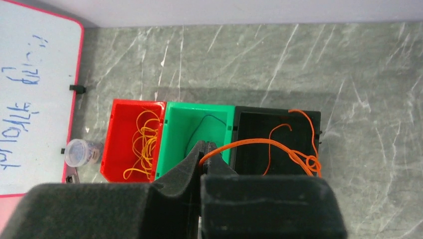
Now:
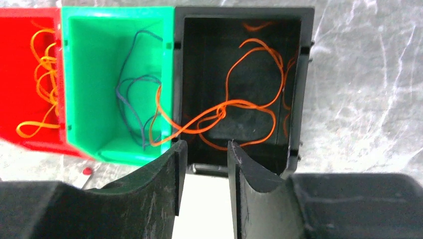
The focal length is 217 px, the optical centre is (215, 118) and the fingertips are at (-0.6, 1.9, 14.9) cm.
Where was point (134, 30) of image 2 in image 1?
[203, 114]
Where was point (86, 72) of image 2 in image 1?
[172, 139]
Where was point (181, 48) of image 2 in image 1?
[237, 130]
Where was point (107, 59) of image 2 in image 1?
[183, 130]
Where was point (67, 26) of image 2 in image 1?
[168, 112]
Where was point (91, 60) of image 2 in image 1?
[176, 131]
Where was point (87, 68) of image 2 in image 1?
[173, 136]
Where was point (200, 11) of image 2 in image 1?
[250, 109]
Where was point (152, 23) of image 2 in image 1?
[219, 113]
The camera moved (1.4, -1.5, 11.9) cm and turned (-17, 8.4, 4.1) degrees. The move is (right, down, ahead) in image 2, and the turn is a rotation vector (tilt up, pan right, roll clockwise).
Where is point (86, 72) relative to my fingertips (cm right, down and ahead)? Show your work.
Match in image 1: (172, 139)
Lens distortion: small
With the camera's turn undone = (172, 139) rotated by (17, -8.4, -4.1) degrees = (136, 78)
Shift in x = 136 - 86 = 50 px
Pixels from centre = 136 - 215 = -79 px
Depth = (focal length × move right - pixels from centre × move ahead) / shift = (217 × 1.4 - (-79) × 11.9) / 50 = (303.8 - (-940.1)) / 50 = 1243.9 / 50 = 24.9 cm
Right of the camera ≈ -15.0 cm
Down from the camera ≈ -5.3 cm
From the fingertips = (right, down, depth) - fingertips = (-15.0, -5.3, 24.9) - (-0.6, 1.9, 14.9) = (-14.4, -7.2, 10.0) cm
Would the fingertips close on that exact spot? no
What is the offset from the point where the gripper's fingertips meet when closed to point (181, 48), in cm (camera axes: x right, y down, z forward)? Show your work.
Match in image 1: (237, 130)
Lens distortion: small
With the camera's turn undone = (237, 130) rotated by (17, -8.4, -4.1) degrees = (204, 64)
Shift in x = 204 - 181 = 23 px
Pixels from centre = 204 - 215 = -11 px
Depth = (focal length × move right - pixels from centre × move ahead) / shift = (217 × 1.4 - (-11) × 11.9) / 23 = (303.8 - (-130.9)) / 23 = 434.7 / 23 = 18.9 cm
Right of the camera = (x - centre x) × depth / focal length = (181 - 215) × 18.9 / 217 = -3.0 cm
Down from the camera = (y - centre y) × depth / focal length = (48 - 118) × 18.9 / 217 = -6.1 cm
From the fingertips = (right, down, depth) - fingertips = (-3.0, -6.1, 18.9) - (-0.6, 1.9, 14.9) = (-2.4, -8.0, 4.0) cm
Would the fingertips close on that exact spot? no
